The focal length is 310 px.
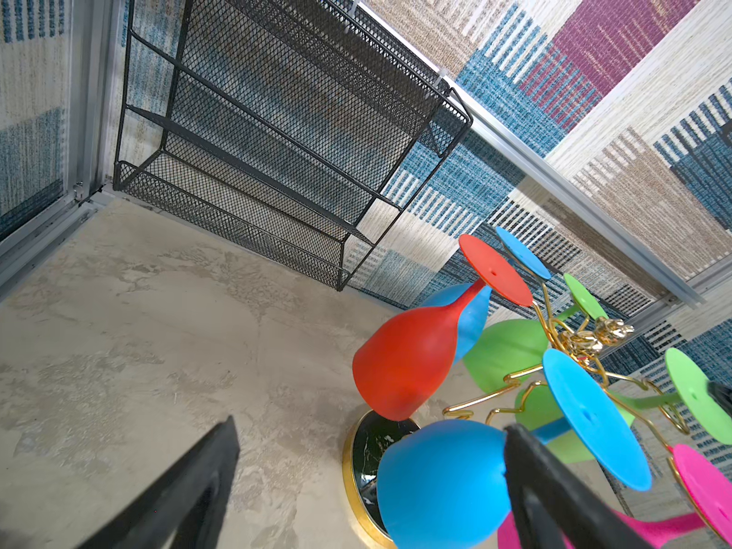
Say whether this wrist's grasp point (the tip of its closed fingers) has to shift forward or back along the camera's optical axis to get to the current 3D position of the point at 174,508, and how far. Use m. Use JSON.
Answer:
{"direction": "back", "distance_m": 0.027}

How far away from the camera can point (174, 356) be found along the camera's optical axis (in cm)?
37.7

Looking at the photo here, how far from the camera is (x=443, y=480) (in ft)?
0.705

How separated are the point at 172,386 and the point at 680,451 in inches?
18.34

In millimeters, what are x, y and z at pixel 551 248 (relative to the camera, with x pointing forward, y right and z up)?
(662, 403, 54)

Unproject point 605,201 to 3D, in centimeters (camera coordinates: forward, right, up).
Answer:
(58.9, 46.6, 13.4)

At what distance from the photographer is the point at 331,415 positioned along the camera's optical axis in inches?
17.30

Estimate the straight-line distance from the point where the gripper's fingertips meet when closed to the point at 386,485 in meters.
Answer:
0.181

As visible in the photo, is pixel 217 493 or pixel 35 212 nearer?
pixel 217 493

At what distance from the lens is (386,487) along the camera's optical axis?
0.797ft

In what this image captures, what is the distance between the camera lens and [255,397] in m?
0.398

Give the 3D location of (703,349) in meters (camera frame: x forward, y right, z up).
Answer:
(0.697, 0.770, -0.158)

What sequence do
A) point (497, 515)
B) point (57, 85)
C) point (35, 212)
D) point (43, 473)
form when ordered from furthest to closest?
1. point (35, 212)
2. point (57, 85)
3. point (43, 473)
4. point (497, 515)

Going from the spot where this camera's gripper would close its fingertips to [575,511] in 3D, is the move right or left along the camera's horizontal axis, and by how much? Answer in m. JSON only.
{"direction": "right", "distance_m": 0.042}

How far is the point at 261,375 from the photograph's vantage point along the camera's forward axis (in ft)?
1.380

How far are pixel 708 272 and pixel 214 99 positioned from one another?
1.081m

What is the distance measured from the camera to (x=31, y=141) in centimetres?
37.4

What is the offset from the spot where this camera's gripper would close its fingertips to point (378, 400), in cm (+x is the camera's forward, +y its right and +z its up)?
(18.1, 1.0, -5.7)

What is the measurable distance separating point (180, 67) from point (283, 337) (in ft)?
1.152

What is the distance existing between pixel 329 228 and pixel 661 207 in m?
0.660

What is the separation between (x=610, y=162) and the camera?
53.4cm

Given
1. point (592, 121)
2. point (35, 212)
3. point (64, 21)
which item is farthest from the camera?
point (592, 121)

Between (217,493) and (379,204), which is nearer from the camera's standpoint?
(217,493)

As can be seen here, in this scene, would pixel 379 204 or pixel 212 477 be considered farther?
pixel 379 204

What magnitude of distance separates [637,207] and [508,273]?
1.805ft

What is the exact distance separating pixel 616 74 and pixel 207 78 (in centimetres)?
59.4

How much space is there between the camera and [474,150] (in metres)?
0.518
